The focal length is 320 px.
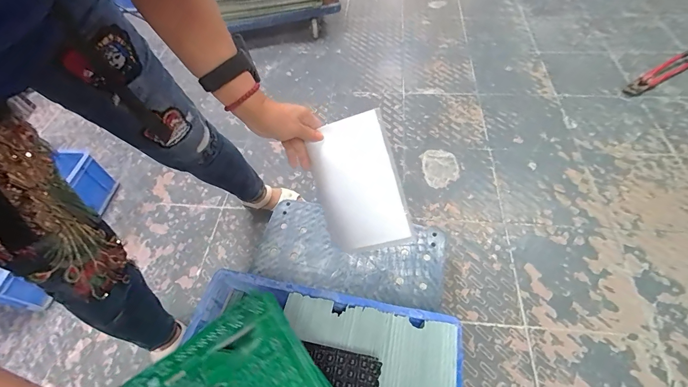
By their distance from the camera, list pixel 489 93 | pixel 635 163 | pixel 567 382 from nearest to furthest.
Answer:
1. pixel 567 382
2. pixel 635 163
3. pixel 489 93

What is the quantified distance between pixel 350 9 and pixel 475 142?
47.15 inches

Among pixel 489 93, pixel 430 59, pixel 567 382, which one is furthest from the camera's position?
pixel 430 59

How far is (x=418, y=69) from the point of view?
1.509 meters

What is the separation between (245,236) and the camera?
3.416ft

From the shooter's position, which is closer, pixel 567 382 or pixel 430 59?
pixel 567 382

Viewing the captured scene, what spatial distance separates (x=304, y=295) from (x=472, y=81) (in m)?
1.280

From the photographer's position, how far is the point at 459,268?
37.31 inches

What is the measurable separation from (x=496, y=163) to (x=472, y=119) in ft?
0.768

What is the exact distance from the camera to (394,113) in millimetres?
1326

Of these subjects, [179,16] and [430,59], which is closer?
[179,16]

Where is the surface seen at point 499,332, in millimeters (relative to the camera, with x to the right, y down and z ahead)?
(405, 364, 845)

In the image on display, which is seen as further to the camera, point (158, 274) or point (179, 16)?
point (158, 274)

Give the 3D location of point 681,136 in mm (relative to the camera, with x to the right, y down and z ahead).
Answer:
(1248, -211, 1199)

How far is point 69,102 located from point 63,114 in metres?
1.223

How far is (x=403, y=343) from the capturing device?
530 millimetres

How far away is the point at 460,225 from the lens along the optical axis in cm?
102.8

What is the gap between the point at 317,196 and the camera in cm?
113.8

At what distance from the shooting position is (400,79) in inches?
57.55

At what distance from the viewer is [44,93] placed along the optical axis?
1.630 feet

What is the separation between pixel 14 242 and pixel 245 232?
633 mm

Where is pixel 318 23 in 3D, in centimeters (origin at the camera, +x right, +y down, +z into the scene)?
(-13.3, -88.3, 168.2)

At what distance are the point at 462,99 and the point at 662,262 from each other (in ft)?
2.779
